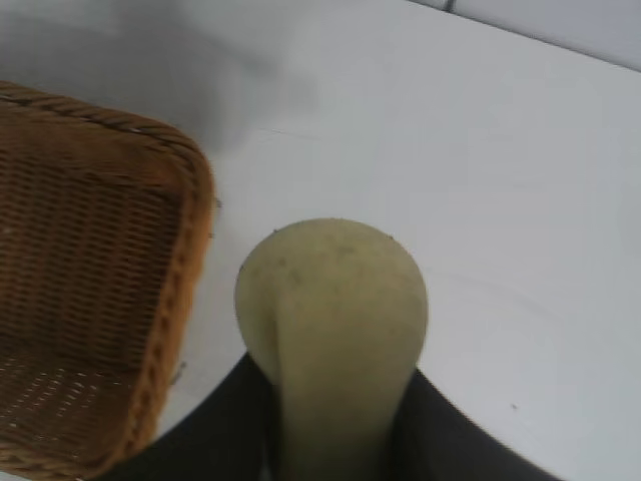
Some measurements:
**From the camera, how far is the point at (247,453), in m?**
approximately 0.070 m

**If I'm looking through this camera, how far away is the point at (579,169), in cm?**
approximately 33.7 cm

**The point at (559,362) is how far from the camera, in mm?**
approximately 328 mm

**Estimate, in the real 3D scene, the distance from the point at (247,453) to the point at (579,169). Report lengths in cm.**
approximately 32.8 cm

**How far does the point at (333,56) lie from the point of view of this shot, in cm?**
approximately 34.8 cm

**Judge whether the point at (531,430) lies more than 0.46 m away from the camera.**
no

